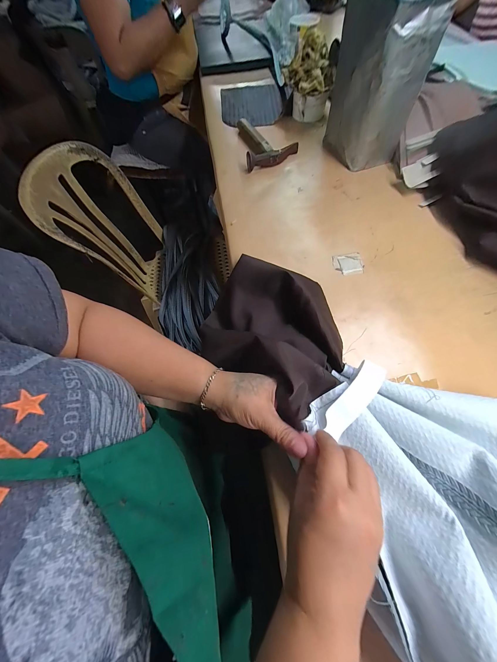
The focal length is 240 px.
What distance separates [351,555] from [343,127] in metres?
0.706

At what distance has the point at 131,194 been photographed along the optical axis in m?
0.812

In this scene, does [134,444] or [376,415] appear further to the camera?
[376,415]

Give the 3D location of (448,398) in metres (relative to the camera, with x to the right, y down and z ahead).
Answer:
(0.220, 0.075, 0.260)

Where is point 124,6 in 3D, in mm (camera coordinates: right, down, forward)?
(-292, -765, 555)

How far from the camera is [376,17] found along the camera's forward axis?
37.9cm

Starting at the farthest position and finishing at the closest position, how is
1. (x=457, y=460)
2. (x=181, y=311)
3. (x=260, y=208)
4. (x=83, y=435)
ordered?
(x=181, y=311)
(x=260, y=208)
(x=457, y=460)
(x=83, y=435)

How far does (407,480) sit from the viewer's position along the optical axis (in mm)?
223

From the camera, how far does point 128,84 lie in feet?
2.385

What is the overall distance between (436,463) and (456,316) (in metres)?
0.236

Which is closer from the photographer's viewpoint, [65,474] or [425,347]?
[65,474]

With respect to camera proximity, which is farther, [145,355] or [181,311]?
[181,311]

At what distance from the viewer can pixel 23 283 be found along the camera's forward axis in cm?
19.5

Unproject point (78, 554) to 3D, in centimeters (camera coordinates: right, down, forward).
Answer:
(-9.3, 12.3, 13.0)

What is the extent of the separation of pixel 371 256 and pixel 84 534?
0.492m

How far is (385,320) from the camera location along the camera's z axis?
36.6 cm

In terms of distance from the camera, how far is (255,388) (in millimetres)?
234

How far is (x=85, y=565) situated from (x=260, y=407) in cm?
14.7

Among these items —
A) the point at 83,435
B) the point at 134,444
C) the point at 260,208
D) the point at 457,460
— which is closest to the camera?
the point at 83,435

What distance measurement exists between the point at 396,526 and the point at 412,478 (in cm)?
4.8

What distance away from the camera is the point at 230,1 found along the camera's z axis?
3.881 feet

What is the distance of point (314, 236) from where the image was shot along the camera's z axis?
45.2 cm

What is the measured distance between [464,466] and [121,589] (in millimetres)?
301
